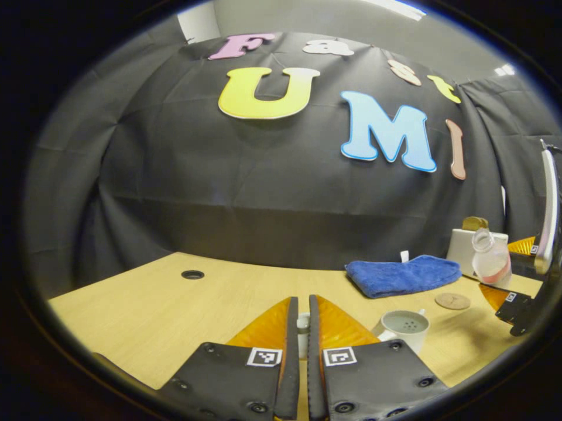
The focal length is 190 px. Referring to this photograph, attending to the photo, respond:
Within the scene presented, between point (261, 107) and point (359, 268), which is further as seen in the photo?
point (261, 107)

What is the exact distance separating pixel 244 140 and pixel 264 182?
0.171m

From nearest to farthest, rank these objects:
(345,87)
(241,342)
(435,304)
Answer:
(241,342)
(435,304)
(345,87)

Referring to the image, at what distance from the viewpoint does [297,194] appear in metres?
0.532

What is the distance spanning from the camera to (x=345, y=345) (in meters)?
0.062

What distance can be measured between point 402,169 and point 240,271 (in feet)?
2.052

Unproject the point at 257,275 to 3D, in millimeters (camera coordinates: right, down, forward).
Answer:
(-64, 191, 462)

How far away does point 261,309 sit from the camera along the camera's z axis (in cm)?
28.8

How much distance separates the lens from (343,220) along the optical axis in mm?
527

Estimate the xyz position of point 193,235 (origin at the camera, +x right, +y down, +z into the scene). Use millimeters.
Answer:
(-281, 88, 547)

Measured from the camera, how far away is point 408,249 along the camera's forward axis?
51.8cm

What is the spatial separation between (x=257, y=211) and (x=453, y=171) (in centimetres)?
79.9

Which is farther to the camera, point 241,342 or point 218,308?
point 218,308

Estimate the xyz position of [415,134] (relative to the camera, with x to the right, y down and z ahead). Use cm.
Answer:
(49.9, -33.9, 51.9)

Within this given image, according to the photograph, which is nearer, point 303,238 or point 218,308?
point 218,308

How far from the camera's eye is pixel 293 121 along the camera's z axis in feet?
1.765

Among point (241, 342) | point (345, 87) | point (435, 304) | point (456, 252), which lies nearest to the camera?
point (241, 342)

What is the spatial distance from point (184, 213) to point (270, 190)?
286 mm

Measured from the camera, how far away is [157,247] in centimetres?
54.8

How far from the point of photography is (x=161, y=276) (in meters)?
0.355

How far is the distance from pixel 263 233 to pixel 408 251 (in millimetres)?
492

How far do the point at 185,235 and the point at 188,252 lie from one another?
0.210ft

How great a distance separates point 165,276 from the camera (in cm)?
36.1
